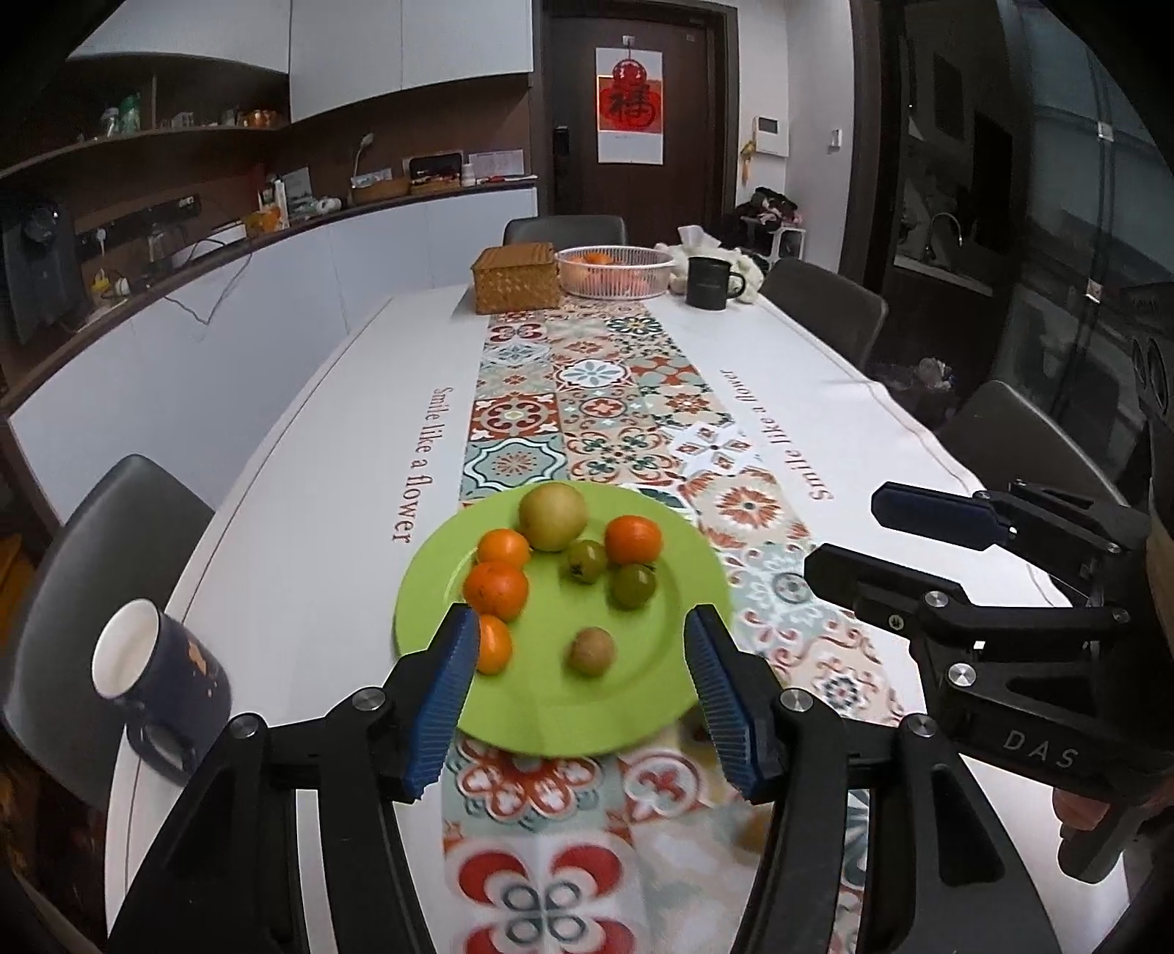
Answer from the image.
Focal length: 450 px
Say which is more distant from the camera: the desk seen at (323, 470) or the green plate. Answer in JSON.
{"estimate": "desk"}
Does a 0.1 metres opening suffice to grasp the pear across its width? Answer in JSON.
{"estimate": true}
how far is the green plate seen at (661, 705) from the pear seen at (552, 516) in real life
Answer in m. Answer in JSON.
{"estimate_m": 0.14}
